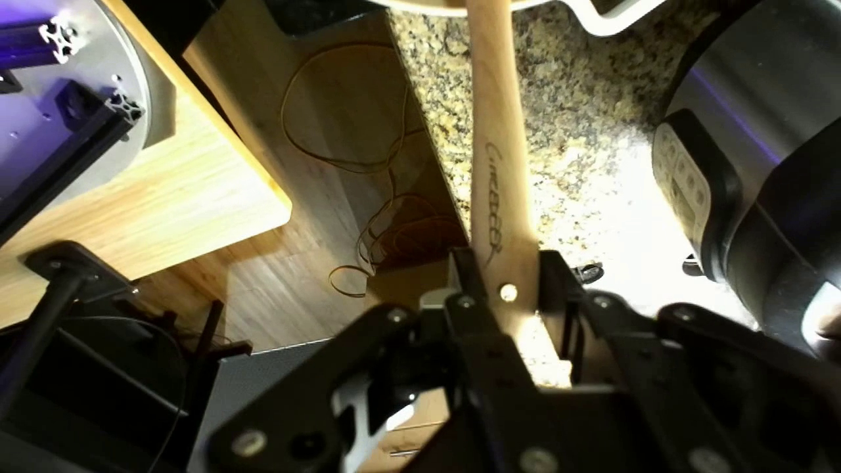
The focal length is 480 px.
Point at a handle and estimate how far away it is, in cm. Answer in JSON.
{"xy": [497, 132], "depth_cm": 16.6}
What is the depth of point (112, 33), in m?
0.359
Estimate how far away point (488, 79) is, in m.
0.170
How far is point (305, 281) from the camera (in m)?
2.004
